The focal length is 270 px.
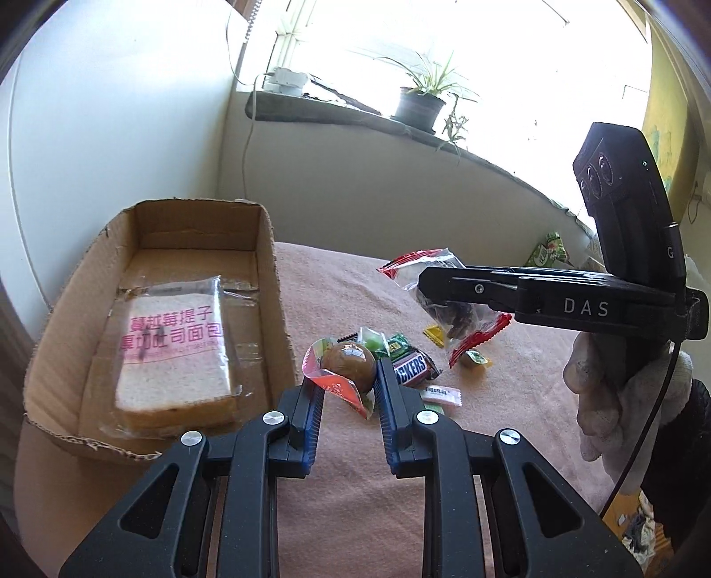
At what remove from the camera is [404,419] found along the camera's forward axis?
7.9 cm

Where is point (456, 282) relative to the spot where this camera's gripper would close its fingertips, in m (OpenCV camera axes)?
(0.056, -0.041, 0.006)

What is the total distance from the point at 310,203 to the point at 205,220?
48.7 centimetres

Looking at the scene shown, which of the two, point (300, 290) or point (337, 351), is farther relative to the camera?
point (300, 290)

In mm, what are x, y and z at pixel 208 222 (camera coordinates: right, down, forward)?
(-162, -83, 276)

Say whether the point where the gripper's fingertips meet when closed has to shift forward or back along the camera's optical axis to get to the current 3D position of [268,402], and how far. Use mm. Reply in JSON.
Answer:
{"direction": "forward", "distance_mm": 48}

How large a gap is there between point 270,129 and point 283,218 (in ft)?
0.849

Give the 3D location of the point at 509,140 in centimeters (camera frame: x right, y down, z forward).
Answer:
(104.6, -101.8, 136.6)

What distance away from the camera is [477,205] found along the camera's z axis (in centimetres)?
79.5

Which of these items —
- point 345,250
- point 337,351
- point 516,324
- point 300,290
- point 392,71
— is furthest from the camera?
point 392,71

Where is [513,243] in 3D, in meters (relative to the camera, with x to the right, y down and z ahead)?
(0.633, -0.199, 0.913)

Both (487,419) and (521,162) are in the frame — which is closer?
(487,419)

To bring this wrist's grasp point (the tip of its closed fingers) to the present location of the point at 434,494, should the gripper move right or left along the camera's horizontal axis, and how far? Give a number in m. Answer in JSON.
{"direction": "right", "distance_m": 0.020}

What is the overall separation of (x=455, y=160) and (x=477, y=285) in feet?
2.405

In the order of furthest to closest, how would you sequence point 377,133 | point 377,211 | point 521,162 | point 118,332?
point 521,162 > point 377,211 > point 377,133 > point 118,332

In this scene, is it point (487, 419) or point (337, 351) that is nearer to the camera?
point (337, 351)

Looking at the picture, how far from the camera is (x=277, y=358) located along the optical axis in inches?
6.83

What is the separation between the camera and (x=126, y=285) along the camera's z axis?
20.8 centimetres

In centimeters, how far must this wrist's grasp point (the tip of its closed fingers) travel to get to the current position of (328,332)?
12.6

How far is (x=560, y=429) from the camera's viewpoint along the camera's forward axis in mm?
216

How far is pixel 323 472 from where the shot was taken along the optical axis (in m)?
0.152

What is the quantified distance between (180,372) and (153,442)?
5.4 centimetres

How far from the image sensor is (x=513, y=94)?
115.6cm

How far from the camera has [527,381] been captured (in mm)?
272

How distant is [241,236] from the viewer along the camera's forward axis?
29.7 cm

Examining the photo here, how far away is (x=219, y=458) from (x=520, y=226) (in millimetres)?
1097

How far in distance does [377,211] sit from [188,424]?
739 millimetres
